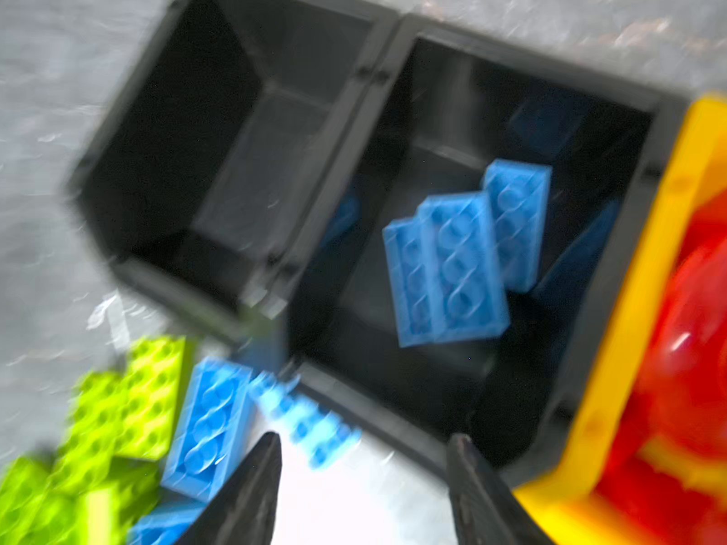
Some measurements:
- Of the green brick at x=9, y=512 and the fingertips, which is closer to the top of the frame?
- The fingertips.
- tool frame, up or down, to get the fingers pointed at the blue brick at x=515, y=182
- Up.
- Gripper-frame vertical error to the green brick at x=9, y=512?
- Down: 13.2 cm.
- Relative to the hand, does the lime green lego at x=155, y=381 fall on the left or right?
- Left.
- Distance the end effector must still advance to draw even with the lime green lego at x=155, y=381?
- 7.9 cm.
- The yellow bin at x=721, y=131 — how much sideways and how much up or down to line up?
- Right: 13.2 cm, then up: 8.0 cm.
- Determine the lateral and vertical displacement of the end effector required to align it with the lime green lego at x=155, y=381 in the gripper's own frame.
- Left: 12.6 cm, then down: 5.3 cm.
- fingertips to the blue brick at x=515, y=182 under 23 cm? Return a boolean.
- True
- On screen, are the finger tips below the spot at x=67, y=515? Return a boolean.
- False.
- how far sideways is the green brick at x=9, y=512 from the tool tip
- Left: 22.9 cm.
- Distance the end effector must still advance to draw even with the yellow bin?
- 5.8 cm.
